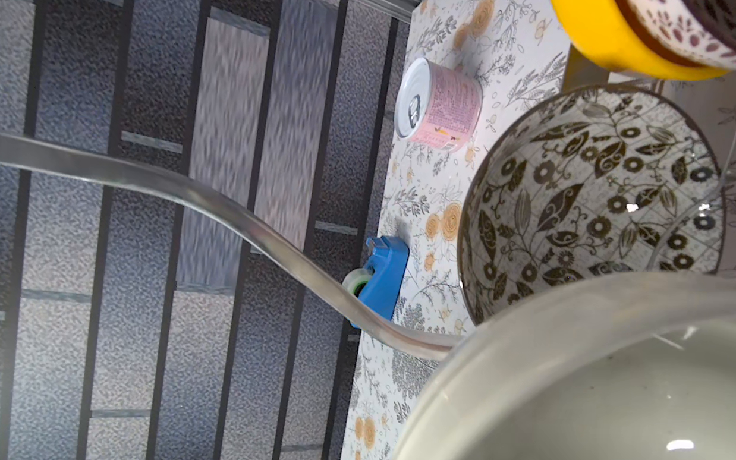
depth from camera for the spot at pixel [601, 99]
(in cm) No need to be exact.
16 cm
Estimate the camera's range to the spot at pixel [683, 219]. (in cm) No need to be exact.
18 cm
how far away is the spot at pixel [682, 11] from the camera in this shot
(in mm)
123 mm
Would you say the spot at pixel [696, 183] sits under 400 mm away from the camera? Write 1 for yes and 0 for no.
1
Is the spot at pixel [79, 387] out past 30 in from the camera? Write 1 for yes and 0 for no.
0
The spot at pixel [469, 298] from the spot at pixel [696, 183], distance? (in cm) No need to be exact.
11 cm
